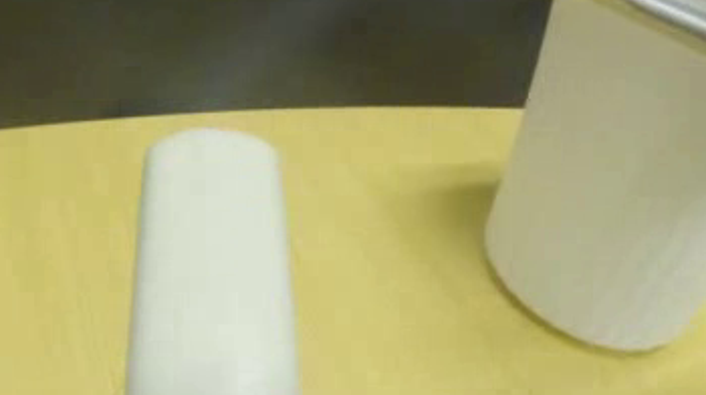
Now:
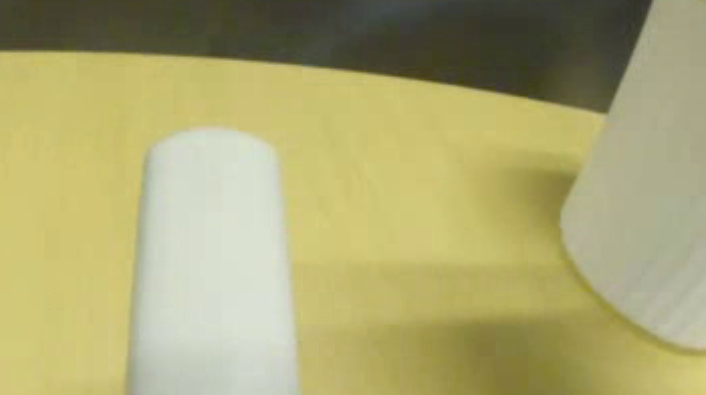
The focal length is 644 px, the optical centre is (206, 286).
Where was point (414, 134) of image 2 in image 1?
[326, 165]
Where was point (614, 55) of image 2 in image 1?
[519, 59]
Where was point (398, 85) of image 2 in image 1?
[304, 113]
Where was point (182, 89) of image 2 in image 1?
[87, 153]
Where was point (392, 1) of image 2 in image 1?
[285, 30]
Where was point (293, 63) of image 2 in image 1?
[195, 107]
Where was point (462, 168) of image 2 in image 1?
[377, 196]
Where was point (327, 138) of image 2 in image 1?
hidden
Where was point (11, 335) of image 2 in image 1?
out of view
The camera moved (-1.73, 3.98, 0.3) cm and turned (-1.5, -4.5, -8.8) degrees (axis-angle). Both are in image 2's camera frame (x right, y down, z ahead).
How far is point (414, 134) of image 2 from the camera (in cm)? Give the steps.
Same point in image 1: (326, 165)
Lens distortion: too large to triangulate
Depth by eye ~ 55.4 cm
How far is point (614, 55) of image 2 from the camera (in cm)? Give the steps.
Same point in image 1: (519, 59)
Lens distortion: too large to triangulate
Depth by eye ~ 61.3 cm
